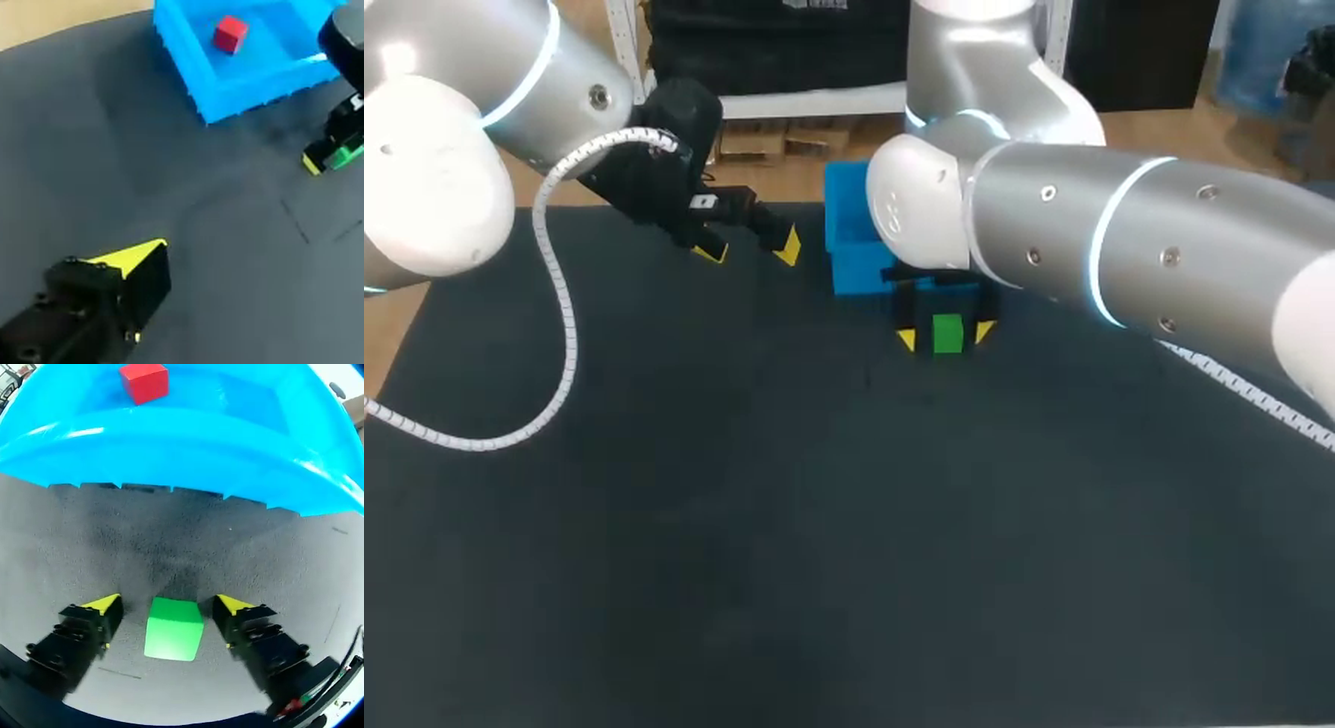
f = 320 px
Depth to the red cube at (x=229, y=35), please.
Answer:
32.1 centimetres
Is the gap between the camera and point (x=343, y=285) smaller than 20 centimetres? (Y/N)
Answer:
N
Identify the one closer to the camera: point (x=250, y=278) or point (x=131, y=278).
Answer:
point (x=131, y=278)
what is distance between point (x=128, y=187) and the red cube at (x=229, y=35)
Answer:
19.5 centimetres
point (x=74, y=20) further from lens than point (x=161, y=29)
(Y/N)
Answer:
Y
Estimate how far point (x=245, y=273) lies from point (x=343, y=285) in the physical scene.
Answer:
9.7 centimetres
